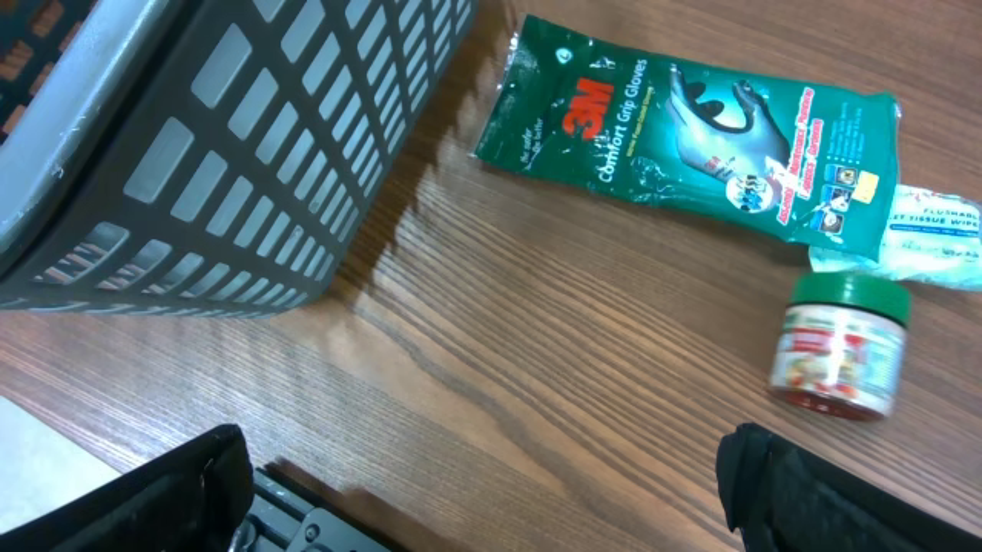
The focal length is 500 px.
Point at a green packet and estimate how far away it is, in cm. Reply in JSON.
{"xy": [755, 151], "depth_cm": 36.7}
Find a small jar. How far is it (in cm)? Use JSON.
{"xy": [847, 315], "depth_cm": 30.6}
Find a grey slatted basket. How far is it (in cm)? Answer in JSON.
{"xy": [192, 215], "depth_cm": 18.1}
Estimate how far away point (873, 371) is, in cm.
30.3
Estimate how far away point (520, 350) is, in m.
0.372
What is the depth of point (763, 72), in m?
0.417
